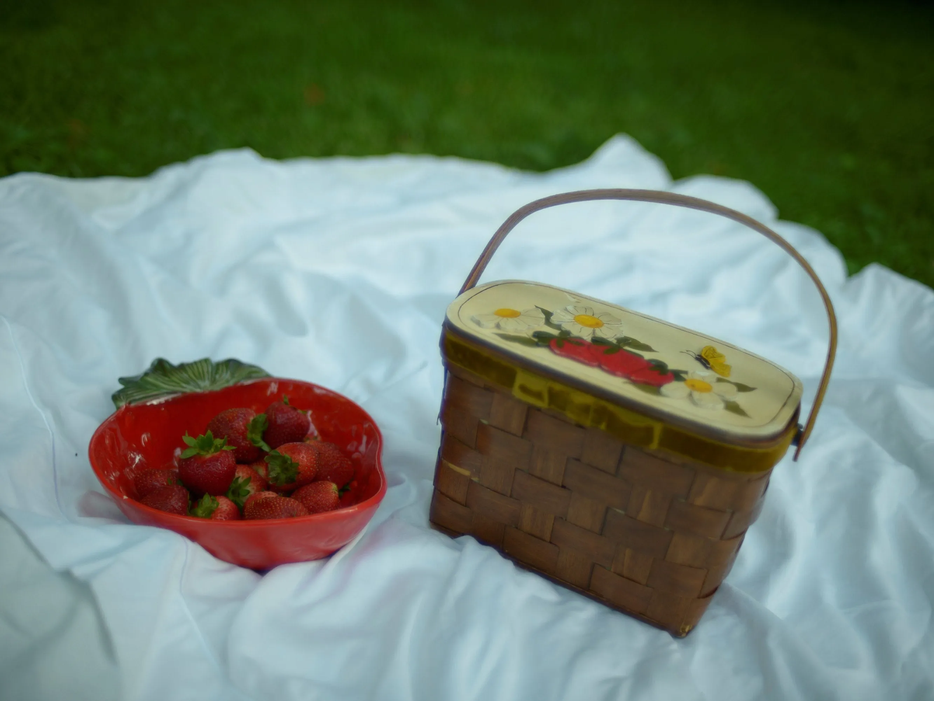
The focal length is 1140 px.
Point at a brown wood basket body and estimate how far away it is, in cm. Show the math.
Pixel: (591, 497)
Endpoints: (442, 426), (729, 564)
Span in the image = sqrt((729 - 442)**2 + (564 - 426)**2) = 318 px
Physical span ~ 20.4 cm
Depth = focal length * physical span / span in the image = 1140 * 20.4 / 318 = 73.1 cm
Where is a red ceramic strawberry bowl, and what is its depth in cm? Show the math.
Pixel: (191, 413)
Endpoints: (104, 422), (382, 497)
Span in the image = sqrt((382 - 104)**2 + (497 - 422)**2) = 288 px
Physical span ~ 20.3 cm
Depth = focal length * physical span / span in the image = 1140 * 20.3 / 288 = 80.4 cm
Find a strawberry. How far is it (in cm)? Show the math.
Pixel: (273, 508)
Endpoints: (244, 508), (306, 509)
Span in the image = sqrt((306 - 244)**2 + (509 - 508)**2) = 62 px
Physical span ~ 4.0 cm
Depth = focal length * physical span / span in the image = 1140 * 4.0 / 62 = 73.5 cm
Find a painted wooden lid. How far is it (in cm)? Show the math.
Pixel: (630, 358)
Endpoints: (451, 302), (796, 412)
Span in the image = sqrt((796 - 451)**2 + (412 - 302)**2) = 362 px
Physical span ~ 22.8 cm
Depth = focal length * physical span / span in the image = 1140 * 22.8 / 362 = 71.8 cm
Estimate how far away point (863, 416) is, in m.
0.97
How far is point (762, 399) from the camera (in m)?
0.70
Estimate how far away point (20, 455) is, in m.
0.77
